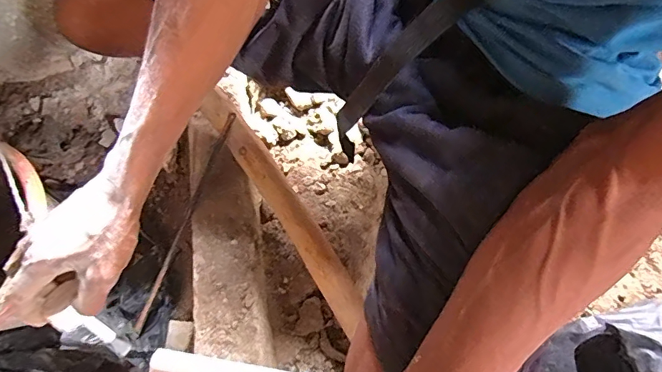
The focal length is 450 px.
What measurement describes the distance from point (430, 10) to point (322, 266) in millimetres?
299

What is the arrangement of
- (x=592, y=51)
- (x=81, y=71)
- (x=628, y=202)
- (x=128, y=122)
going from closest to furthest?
(x=628, y=202)
(x=592, y=51)
(x=128, y=122)
(x=81, y=71)

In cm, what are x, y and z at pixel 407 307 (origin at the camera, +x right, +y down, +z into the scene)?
(5.9, 9.4, 34.5)

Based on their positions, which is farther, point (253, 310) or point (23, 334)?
point (23, 334)

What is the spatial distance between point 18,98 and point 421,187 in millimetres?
695

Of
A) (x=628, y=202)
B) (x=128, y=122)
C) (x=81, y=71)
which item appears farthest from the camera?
(x=81, y=71)

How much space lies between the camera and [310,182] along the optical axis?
2.037 feet

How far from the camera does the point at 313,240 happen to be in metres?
0.52

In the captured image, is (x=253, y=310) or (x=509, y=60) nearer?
(x=509, y=60)

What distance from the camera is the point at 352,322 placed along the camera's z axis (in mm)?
506

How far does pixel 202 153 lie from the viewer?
0.60m

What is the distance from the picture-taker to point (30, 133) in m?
0.71

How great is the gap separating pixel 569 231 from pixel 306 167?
0.40 metres

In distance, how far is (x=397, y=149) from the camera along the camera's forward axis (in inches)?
14.27

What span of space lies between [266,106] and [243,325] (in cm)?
32.2

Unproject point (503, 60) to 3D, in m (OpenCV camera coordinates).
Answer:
(0.134, -0.097, 0.344)

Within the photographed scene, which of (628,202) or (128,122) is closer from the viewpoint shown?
(628,202)

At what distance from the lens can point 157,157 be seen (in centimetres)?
38.6

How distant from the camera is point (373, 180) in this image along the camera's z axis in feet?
2.04

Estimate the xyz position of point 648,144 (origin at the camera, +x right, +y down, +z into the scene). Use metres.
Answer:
(0.184, -0.024, 0.253)

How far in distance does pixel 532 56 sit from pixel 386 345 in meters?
0.25

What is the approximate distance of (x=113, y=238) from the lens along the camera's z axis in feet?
1.25

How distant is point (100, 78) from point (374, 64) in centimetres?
52.8
